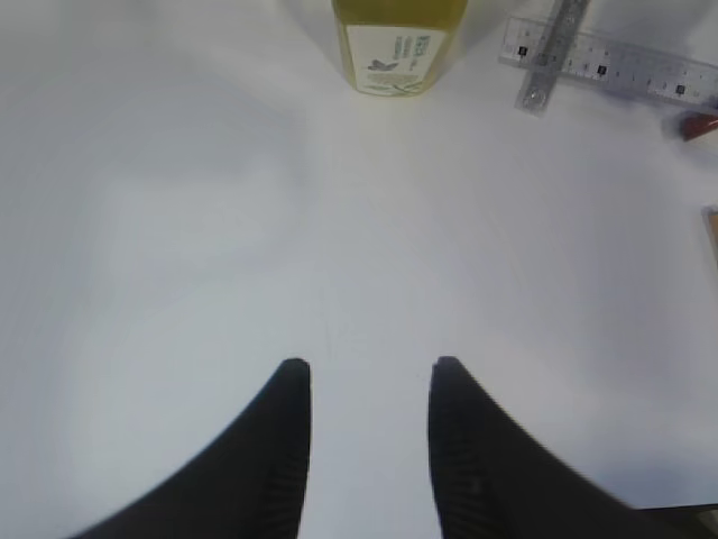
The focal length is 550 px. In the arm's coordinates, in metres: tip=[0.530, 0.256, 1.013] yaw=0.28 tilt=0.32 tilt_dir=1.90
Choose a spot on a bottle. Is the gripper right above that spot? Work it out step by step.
Bottle: at (395, 42)
Where the gripper would land: (369, 282)
Offset right in the image ~ 0.010 m
Offset up in the image ~ 0.122 m
Image right, in the arm's axes = (cos(yaw), sin(yaw)) = (cos(0.28), sin(0.28)) = (0.961, 0.276)
Image up, in the arm's axes = (-sin(yaw), cos(yaw)) = (-0.276, 0.961)
Move = offset right * image right + offset up * image up = 0.010 * (0.961, 0.276) + 0.122 * (-0.276, 0.961) = (-0.024, 0.120) m
New position = tip + move = (0.530, 0.256) + (-0.024, 0.120) = (0.506, 0.376) m
Distance to move = sqrt((-0.024)**2 + 0.120**2) = 0.122 m
Lined up (within 0.02 m)? 0.122 >= 0.02, so no
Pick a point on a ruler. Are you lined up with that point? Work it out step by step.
Ruler: at (614, 66)
Where the gripper would land: (369, 282)
Offset right in the image ~ 0.155 m
Offset up in the image ~ 0.141 m
Image right, in the arm's axes = (cos(yaw), sin(yaw)) = (cos(0.28), sin(0.28)) = (0.961, 0.276)
Image up, in the arm's axes = (-sin(yaw), cos(yaw)) = (-0.276, 0.961)
Move = offset right * image right + offset up * image up = 0.155 * (0.961, 0.276) + 0.141 * (-0.276, 0.961) = (0.110, 0.178) m
New position = tip + move = (0.530, 0.256) + (0.110, 0.178) = (0.640, 0.434) m
Distance to move = sqrt(0.110**2 + 0.178**2) = 0.209 m
Lined up (within 0.02 m)? 0.209 >= 0.02, so no
